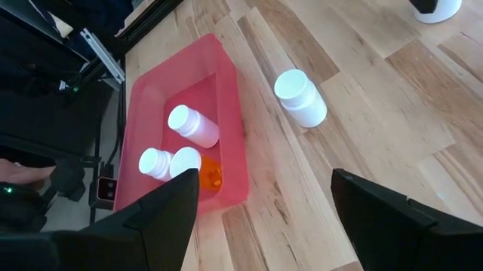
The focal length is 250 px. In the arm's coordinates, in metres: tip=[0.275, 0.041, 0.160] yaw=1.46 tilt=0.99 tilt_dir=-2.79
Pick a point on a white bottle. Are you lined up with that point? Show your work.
White bottle: at (297, 93)
Spot straight below the gripper: (357, 223)
Gap right in the image ≈ -0.017 m
Gap up in the image ≈ 0.116 m
Image right, in the arm's axes = (cos(yaw), sin(yaw)) = (cos(1.46), sin(1.46)) = (0.111, 0.994)
Image up, in the arm's axes = (-sin(yaw), cos(yaw)) = (-0.994, 0.111)
Move = gap right · image right + gap up · image up = -0.017 · (0.111, 0.994) + 0.116 · (-0.994, 0.111) = (-0.117, -0.004) m
Goal = tip + move = (0.275, 0.041) + (-0.117, -0.004) = (0.158, 0.037) m
Length of the move = √((-0.117)² + (-0.004)²) = 0.117 m
Lined up (within 0.02 m)? 0.117 ≥ 0.02, so no
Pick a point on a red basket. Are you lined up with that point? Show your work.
Red basket: at (192, 81)
Spot straight below the gripper: (357, 223)
Gap right in the image ≈ -0.227 m
Gap up in the image ≈ 0.261 m
Image right, in the arm's axes = (cos(yaw), sin(yaw)) = (cos(1.46), sin(1.46)) = (0.111, 0.994)
Image up, in the arm's axes = (-sin(yaw), cos(yaw)) = (-0.994, 0.111)
Move = gap right · image right + gap up · image up = -0.227 · (0.111, 0.994) + 0.261 · (-0.994, 0.111) = (-0.285, -0.197) m
Goal = tip + move = (0.275, 0.041) + (-0.285, -0.197) = (-0.010, -0.156) m
Length of the move = √((-0.285)² + (-0.197)²) = 0.346 m
Lined up (within 0.02 m)? 0.346 ≥ 0.02, so no
